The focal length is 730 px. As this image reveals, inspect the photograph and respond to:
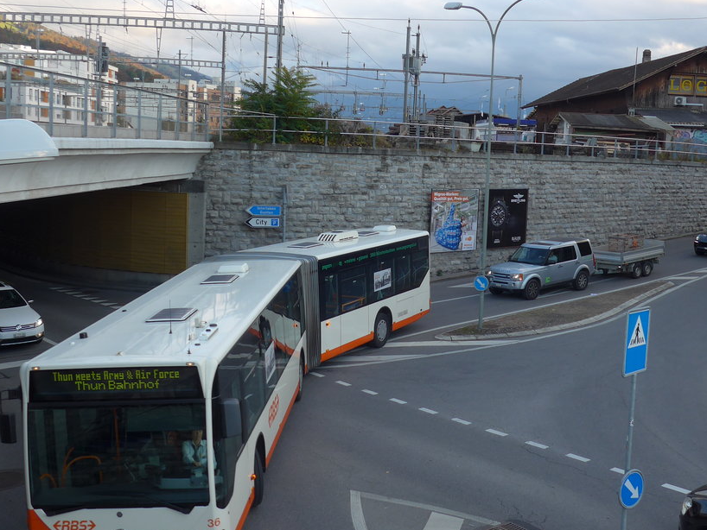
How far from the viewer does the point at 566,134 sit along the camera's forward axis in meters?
41.0

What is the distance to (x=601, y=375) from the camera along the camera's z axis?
52.3ft

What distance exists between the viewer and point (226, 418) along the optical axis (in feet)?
24.1

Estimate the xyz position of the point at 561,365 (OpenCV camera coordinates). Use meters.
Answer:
(4.78, 2.31, 16.83)

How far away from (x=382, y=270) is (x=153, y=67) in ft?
105

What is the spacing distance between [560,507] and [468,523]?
1354 mm

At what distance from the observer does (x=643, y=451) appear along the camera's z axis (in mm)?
11621

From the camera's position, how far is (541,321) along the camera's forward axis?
2124cm

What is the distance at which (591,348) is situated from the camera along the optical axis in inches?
721

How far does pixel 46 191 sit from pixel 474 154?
725 inches

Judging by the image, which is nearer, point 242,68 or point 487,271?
point 487,271

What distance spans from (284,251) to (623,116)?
39.1 m

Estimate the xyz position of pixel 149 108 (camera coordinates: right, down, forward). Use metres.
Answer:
(-6.48, -4.99, 23.29)

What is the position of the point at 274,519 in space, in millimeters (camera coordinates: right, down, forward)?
(-987, 3185, 9328)

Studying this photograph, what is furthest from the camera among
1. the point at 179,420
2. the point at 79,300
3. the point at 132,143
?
the point at 79,300

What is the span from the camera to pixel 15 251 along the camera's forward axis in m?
32.8

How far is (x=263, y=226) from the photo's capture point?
27111mm

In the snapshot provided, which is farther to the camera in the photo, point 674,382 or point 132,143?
point 132,143

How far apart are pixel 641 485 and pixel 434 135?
109 ft

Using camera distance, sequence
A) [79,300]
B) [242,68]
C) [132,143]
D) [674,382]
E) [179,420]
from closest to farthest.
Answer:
[179,420]
[674,382]
[132,143]
[79,300]
[242,68]

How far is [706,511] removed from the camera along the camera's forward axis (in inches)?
309

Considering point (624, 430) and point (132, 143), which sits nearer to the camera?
point (624, 430)

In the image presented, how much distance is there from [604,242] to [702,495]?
1116 inches
